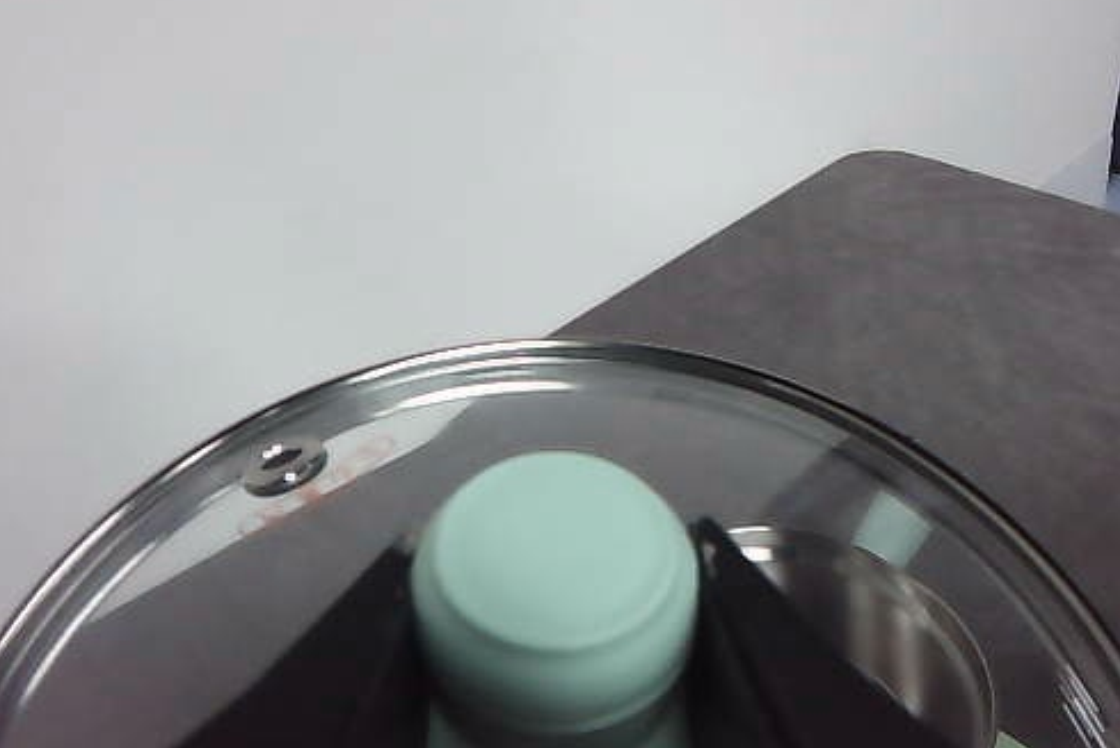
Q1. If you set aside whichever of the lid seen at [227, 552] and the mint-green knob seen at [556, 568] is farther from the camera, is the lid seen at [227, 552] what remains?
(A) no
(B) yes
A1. (A) no

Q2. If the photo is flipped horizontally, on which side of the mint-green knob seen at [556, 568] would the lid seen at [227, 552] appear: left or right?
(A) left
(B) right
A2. (B) right

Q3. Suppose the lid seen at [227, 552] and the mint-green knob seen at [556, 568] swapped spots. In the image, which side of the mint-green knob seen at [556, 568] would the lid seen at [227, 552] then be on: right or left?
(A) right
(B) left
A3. (A) right

